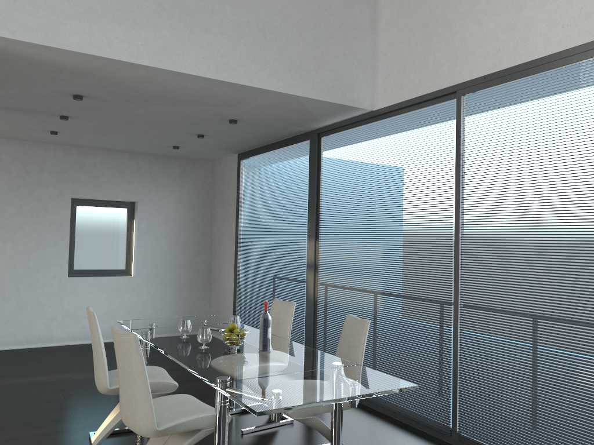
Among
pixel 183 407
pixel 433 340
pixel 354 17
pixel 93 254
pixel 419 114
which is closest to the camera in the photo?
pixel 183 407

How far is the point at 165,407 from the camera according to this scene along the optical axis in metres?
3.03

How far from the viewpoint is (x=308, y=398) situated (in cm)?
240

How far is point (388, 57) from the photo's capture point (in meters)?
4.60

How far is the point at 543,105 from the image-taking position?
3291 millimetres

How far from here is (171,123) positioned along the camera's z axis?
5.51 metres

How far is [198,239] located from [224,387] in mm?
5545

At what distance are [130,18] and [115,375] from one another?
255cm

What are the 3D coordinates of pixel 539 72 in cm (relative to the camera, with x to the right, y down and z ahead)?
(157, -97, 333)

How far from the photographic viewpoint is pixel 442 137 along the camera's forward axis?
405cm

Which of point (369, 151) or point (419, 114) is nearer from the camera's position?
point (419, 114)

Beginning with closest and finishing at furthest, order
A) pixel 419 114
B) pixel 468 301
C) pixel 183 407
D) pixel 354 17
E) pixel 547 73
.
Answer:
pixel 183 407, pixel 547 73, pixel 468 301, pixel 419 114, pixel 354 17

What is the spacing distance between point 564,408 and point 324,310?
262 centimetres

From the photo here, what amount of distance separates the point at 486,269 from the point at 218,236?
490 centimetres

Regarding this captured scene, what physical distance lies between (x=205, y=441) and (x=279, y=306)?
1.22 m

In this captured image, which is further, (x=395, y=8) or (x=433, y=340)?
(x=395, y=8)

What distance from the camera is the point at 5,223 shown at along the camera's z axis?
21.6ft

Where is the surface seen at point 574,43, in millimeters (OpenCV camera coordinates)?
(1691, -1090, 3135)

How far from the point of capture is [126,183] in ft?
24.2

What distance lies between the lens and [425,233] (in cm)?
417

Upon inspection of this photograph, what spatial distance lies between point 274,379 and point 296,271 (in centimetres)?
314

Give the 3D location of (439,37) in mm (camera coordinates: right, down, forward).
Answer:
(1132, -1468, 4087)

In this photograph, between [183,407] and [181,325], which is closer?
[183,407]
